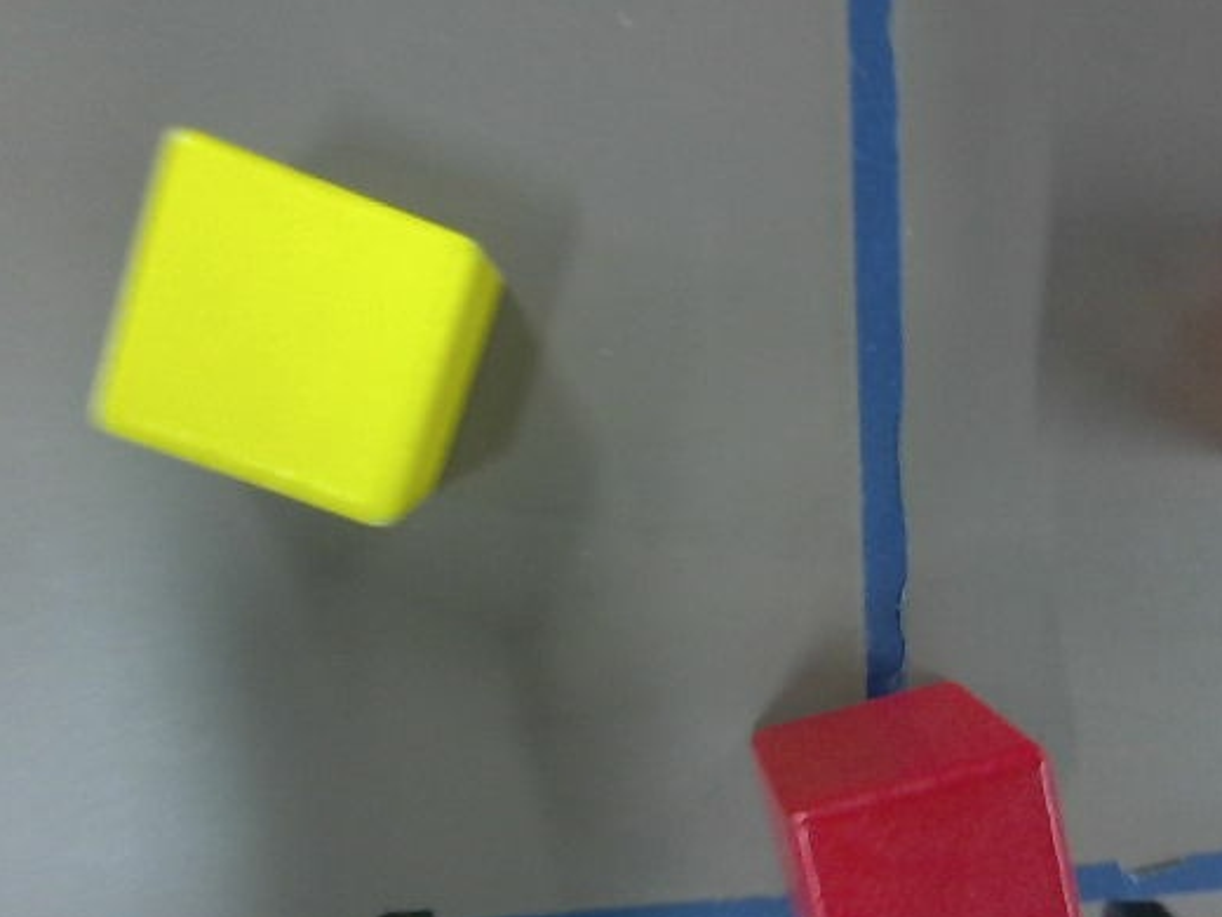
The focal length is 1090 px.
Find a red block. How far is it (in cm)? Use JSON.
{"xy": [917, 812], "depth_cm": 19.5}
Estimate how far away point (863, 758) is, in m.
0.211
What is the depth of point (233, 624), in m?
0.229
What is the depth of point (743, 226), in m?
0.225
